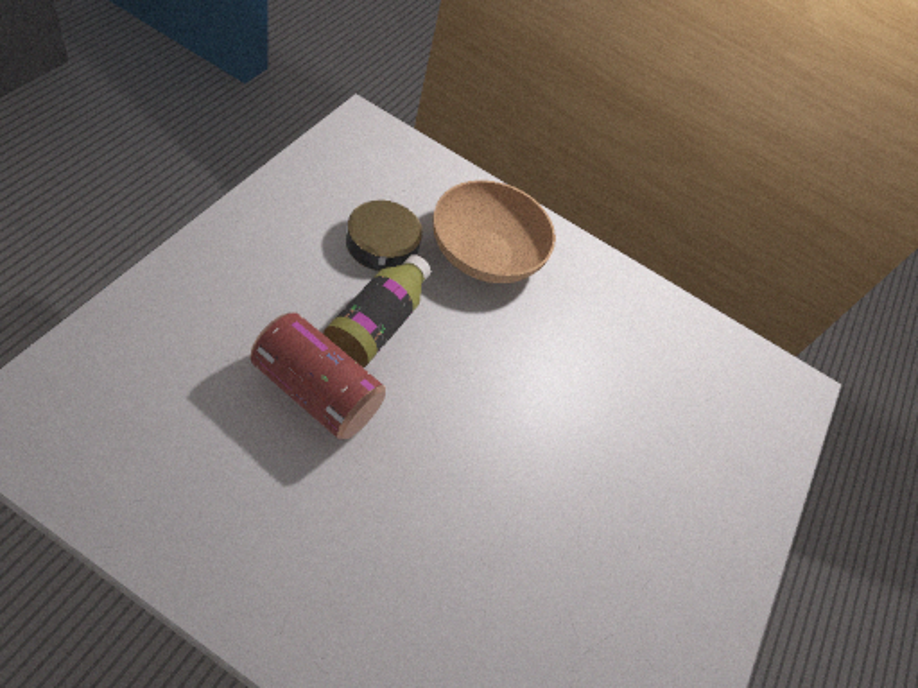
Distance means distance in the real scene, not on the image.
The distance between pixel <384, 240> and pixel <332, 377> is 20.6 centimeters.
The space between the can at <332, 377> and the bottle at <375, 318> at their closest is 0.8 centimeters.
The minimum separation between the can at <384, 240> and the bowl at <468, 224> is 1.3 centimeters.
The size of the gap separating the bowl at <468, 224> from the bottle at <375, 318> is 2.6 centimeters.
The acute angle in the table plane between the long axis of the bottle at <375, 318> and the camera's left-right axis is 59 degrees.
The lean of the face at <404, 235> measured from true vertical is 89 degrees.
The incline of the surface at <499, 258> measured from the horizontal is 1 degree.
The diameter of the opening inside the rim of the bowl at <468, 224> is 13.9 centimeters.
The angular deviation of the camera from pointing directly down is 36 degrees.
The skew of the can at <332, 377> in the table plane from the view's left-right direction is 39 degrees.
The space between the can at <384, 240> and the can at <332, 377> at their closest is 12.0 centimeters.
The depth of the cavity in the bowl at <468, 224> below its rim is 4.5 centimeters.
